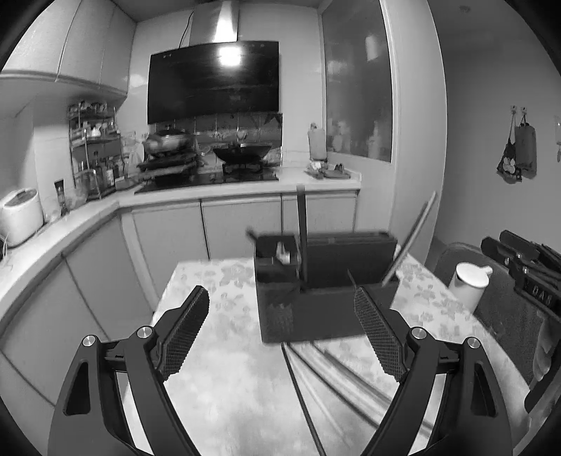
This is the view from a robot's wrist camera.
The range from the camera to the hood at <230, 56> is 0.97 m.
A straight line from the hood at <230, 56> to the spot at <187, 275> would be 1.28 m long.
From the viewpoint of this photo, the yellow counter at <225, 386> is 0.24 m away.
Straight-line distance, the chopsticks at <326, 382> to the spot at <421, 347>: 0.25 m.
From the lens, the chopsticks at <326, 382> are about 0.24 m away.
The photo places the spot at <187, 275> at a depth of 0.49 m.
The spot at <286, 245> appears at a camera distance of 0.32 m.
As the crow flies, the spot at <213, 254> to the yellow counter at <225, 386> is 0.82 m.
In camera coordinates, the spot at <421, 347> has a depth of 0.06 m.
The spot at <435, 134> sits 0.66 m from the camera.
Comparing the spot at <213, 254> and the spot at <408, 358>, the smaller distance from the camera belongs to the spot at <408, 358>.
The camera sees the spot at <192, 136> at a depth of 1.07 m.
